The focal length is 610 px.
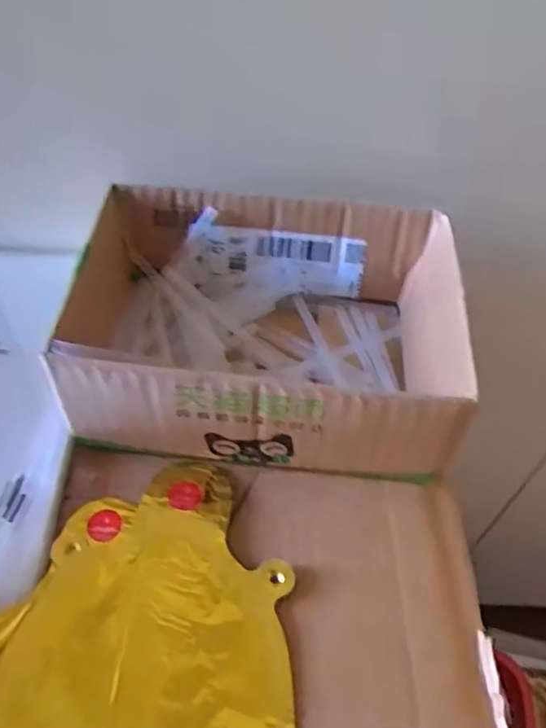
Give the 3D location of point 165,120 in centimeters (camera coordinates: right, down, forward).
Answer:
(-8.9, -20.1, 49.7)

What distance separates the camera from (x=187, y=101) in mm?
512

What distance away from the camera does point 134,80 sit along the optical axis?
18.19 inches

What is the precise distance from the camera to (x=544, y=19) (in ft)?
2.051

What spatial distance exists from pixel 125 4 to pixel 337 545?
16.07 inches

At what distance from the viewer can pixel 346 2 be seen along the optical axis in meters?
0.598

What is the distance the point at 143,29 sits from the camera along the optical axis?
1.516ft

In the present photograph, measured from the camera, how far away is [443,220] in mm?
324

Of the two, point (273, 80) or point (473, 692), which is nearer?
point (473, 692)

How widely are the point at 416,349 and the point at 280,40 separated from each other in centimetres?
38.9

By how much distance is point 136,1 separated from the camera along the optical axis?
0.452 metres

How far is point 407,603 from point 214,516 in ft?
0.305

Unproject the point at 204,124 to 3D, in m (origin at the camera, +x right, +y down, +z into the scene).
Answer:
(-0.061, -0.211, 0.533)

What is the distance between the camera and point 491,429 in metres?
0.704

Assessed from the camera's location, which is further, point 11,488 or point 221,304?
point 221,304

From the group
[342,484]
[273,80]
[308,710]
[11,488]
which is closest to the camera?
[308,710]

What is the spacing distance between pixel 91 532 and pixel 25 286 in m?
0.238

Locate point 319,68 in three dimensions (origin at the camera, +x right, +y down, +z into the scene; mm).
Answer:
(47, -298, 606)

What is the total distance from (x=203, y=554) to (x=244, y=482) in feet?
0.137

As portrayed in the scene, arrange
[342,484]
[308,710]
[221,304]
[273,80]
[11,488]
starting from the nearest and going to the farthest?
[308,710]
[11,488]
[342,484]
[221,304]
[273,80]

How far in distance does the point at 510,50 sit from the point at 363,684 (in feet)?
2.096

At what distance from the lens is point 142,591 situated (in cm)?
26.6

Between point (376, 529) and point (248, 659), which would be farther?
point (376, 529)
